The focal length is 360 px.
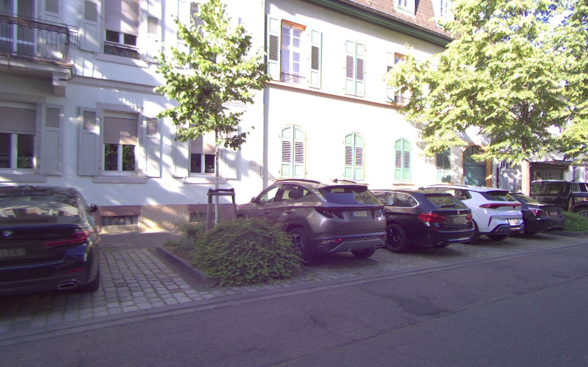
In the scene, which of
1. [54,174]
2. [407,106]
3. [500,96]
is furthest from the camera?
[407,106]

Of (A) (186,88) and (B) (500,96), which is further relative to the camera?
(B) (500,96)

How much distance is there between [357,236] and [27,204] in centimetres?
507

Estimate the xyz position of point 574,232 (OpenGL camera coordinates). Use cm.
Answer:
(945, -160, -1244)

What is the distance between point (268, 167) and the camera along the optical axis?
1351 centimetres

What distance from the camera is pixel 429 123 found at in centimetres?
1567

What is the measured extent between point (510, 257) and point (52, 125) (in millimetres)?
11970

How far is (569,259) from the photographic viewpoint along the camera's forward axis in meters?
7.89

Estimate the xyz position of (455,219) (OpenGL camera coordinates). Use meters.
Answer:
(3.64, -0.80, -8.24)

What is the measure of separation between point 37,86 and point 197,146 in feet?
15.6

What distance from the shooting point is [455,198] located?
859 cm

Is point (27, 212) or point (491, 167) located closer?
point (27, 212)

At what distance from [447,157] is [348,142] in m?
7.06

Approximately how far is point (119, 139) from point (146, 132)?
81 cm

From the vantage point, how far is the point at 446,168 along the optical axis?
64.1 ft

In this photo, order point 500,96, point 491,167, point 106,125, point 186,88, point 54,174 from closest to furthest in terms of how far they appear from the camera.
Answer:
1. point 186,88
2. point 54,174
3. point 106,125
4. point 500,96
5. point 491,167

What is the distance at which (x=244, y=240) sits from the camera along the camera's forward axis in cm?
597

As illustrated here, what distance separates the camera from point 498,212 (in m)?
9.67

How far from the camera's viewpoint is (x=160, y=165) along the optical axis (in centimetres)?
1129

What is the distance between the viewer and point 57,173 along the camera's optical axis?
31.8 feet

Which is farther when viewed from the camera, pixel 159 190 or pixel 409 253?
pixel 159 190

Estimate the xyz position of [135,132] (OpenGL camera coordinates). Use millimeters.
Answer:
(-4977, 1534, -10988)

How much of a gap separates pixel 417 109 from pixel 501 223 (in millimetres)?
7175
